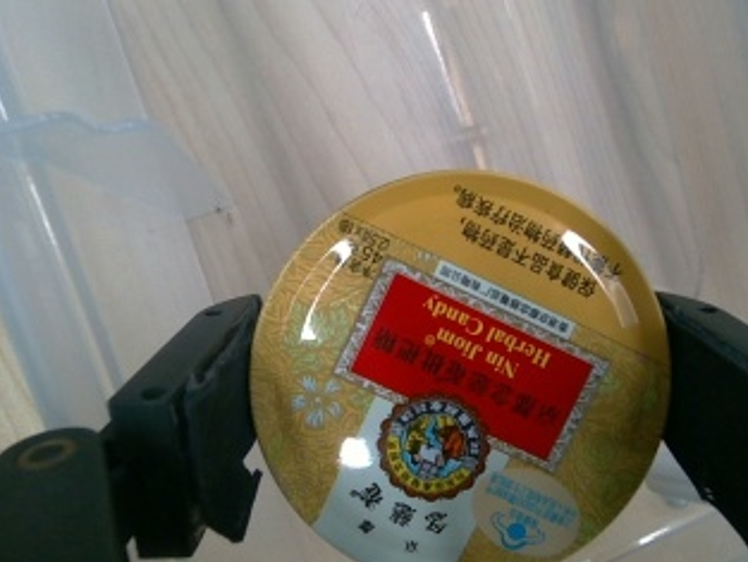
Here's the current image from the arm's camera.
Is the red label more than 31 millimetres wide from edge to edge?
a: No b: Yes
a

If the red label at (440, 347) marks the destination, how far should the round candy tin at (460, 388) travel left/right, up/down and forward/back as the camera sees it? Answer in mm. Roughly is fine.
Left by 3 millimetres, up by 6 millimetres and back by 0 millimetres

